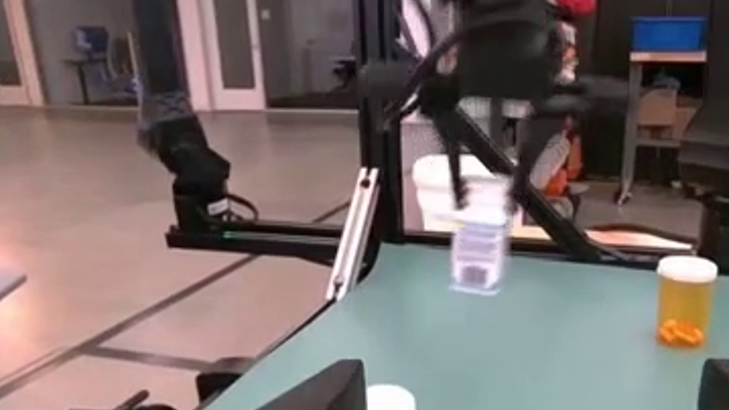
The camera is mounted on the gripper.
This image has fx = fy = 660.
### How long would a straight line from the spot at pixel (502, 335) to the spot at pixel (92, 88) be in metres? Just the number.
4.89

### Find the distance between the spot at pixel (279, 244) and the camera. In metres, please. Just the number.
0.79

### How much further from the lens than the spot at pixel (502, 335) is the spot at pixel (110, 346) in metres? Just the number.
1.95

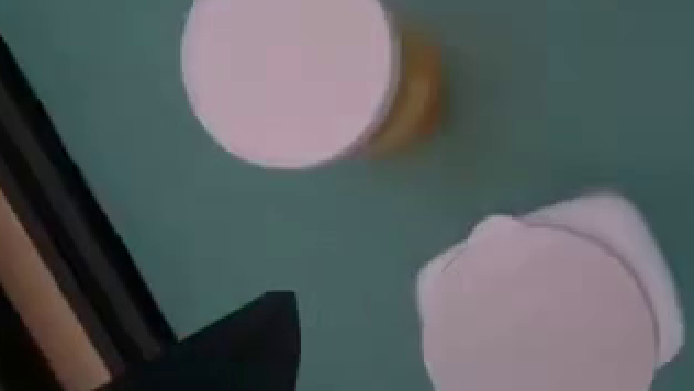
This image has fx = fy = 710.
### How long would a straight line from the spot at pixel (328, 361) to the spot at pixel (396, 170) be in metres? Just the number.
0.06

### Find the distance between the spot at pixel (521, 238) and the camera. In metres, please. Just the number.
0.11

